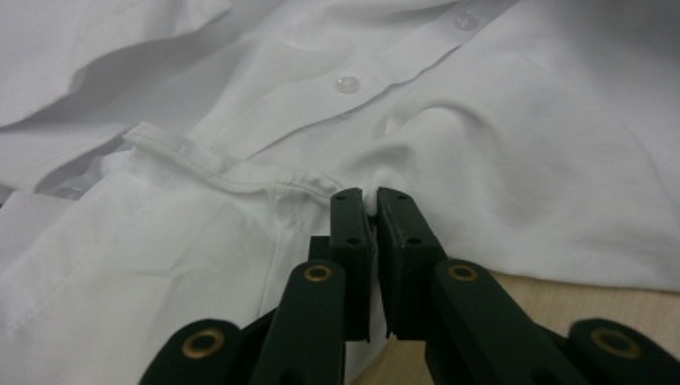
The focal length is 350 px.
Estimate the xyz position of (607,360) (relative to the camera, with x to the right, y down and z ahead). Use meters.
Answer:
(0.038, 0.024, 0.049)

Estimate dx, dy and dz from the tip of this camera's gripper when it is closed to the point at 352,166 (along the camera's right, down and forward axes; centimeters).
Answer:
(-0.5, -1.7, 1.2)

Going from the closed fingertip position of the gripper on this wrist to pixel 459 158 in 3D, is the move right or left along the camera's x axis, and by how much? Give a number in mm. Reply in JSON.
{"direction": "right", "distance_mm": 31}

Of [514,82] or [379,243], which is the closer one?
[379,243]

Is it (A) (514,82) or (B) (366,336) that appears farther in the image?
(A) (514,82)

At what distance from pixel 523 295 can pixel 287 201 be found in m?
0.076

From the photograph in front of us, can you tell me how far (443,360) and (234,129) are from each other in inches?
4.78

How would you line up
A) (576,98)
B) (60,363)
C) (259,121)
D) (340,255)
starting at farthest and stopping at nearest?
(259,121) > (576,98) > (60,363) > (340,255)

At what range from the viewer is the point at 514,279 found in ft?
0.313

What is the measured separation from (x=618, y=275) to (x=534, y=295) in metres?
0.021

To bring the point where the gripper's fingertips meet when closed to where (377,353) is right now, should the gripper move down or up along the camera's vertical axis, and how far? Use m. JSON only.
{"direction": "down", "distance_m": 0.033}

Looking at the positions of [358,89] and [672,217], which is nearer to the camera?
[672,217]

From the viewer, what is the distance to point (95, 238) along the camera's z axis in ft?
0.391

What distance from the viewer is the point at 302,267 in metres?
0.070

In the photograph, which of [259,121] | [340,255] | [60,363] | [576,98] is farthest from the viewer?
[259,121]

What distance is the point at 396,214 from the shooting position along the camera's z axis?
0.087m

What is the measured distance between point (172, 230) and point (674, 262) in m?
0.145

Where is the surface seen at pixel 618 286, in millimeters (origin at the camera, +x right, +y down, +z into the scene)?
(72, 24, 89)

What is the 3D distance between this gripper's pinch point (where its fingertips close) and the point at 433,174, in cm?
2.5

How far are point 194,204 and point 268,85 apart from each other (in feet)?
0.232

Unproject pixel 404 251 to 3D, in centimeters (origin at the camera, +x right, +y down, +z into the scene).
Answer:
(1.4, 1.2, 7.4)

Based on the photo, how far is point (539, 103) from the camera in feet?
0.409

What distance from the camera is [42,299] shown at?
0.355 ft

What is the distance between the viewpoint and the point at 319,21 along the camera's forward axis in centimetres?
17.8

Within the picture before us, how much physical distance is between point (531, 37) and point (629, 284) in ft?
0.365

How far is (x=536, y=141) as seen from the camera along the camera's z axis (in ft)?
0.375

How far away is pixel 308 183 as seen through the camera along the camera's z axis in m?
0.119
